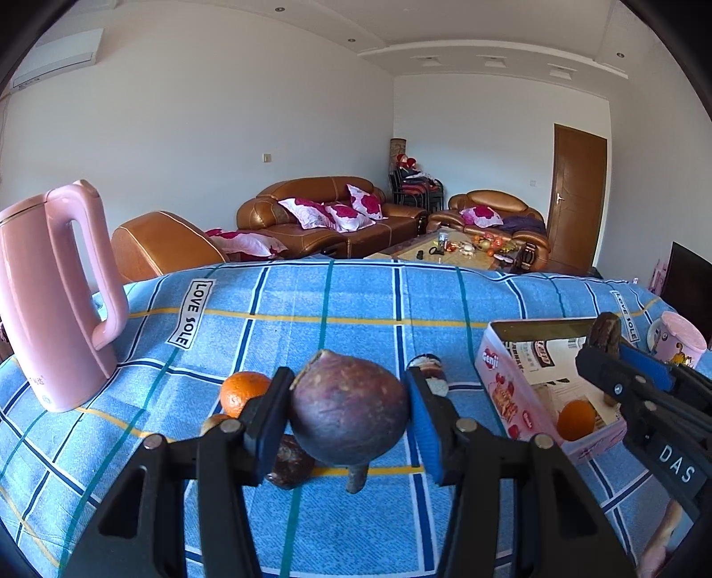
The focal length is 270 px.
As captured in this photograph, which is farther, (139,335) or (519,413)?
(139,335)

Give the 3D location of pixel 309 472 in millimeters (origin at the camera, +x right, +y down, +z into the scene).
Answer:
(-25, 108, 149)

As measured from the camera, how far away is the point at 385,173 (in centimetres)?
396.0

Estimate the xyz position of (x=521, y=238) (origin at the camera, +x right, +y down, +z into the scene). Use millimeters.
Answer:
(1975, -747, 2584)

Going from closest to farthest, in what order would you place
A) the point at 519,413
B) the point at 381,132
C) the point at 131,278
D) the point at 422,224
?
the point at 519,413 → the point at 131,278 → the point at 422,224 → the point at 381,132

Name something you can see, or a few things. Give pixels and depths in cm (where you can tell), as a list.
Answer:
- orange [576, 419]
- pink box [498, 378]: 20.2 cm
- tall pink kettle [48, 303]
- round purple mangosteen [349, 408]: 8.7 cm

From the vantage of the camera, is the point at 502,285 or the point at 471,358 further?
the point at 502,285

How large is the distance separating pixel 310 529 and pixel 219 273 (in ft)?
0.977

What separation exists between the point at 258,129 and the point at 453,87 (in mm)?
3175

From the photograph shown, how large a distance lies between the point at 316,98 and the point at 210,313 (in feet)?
10.733

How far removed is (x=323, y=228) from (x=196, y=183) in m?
1.160

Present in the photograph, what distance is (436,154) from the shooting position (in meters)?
3.659

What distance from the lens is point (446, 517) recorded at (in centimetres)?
11.9

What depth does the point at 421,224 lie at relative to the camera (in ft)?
10.604

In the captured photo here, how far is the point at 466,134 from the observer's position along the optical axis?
3279mm

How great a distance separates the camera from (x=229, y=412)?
0.173 metres

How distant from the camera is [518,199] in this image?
9.868ft

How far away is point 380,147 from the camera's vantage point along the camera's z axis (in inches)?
145.02
